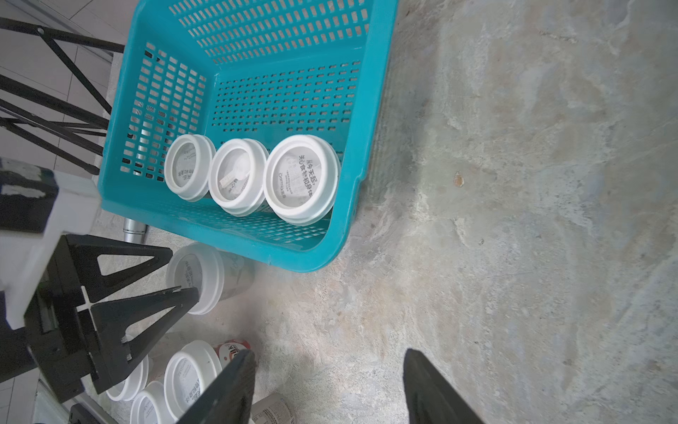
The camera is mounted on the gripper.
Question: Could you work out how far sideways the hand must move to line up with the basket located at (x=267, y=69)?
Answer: 3.7 inches left

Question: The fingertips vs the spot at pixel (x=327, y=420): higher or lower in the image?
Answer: higher

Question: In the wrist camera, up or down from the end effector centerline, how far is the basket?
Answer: 4.7 inches up

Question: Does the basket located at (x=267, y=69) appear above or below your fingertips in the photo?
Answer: above

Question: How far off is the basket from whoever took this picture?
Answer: 13.4 inches

